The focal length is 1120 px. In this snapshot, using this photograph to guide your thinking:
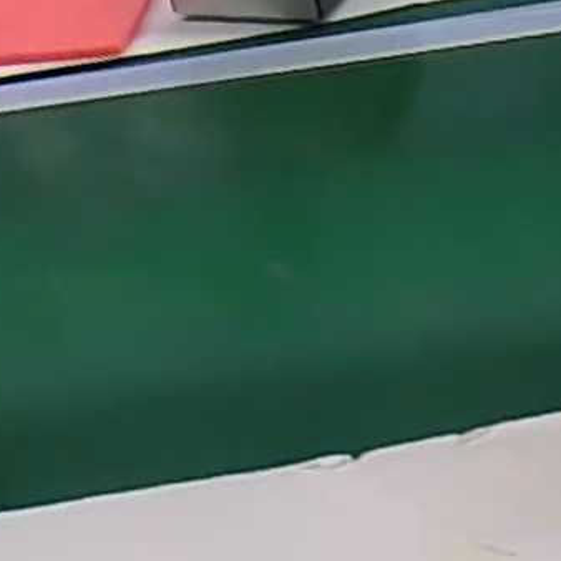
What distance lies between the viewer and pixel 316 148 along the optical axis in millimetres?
1367

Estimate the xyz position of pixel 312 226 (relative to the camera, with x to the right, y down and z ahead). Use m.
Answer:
(0.042, -0.068, 1.396)

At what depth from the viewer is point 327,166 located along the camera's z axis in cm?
137.0

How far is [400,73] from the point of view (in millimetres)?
1322

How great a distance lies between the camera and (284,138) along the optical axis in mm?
1361

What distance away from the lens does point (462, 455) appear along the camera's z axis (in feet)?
1.489

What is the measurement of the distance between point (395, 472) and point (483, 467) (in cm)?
3.6

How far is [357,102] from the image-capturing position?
4.402 feet

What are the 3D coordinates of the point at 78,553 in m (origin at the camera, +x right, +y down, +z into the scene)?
(-0.077, 0.105, 0.449)

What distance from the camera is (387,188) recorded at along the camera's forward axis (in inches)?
53.88

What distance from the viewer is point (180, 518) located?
0.452 m

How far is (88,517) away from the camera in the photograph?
1.504 ft

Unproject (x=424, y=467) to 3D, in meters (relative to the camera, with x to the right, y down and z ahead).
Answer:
(0.059, 0.076, 0.454)

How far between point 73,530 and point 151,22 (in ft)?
1.691
